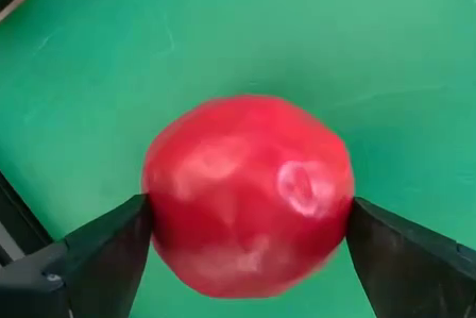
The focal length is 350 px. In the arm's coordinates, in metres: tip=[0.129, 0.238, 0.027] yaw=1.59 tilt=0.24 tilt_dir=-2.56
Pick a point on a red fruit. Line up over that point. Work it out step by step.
Red fruit: pixel (247, 176)
Spot straight below the gripper: (252, 211)
Error right in the image ~ -0.002 m
Error up in the image ~ 0.015 m
Image right, in the arm's axes = (cos(yaw), sin(yaw)) = (cos(1.59), sin(1.59)) = (-0.019, 1.000)
Image up, in the arm's axes = (-sin(yaw), cos(yaw)) = (-1.000, -0.019)
Move = error right * image right + error up * image up = -0.002 * (-0.019, 1.000) + 0.015 * (-1.000, -0.019) = (-0.015, -0.002) m
New position = tip + move = (0.129, 0.238) + (-0.015, -0.002) = (0.114, 0.236) m
Length of the move = sqrt((-0.015)**2 + (-0.002)**2) = 0.015 m
Lined up already (within 0.02 m)? 0.015 < 0.02, so yes
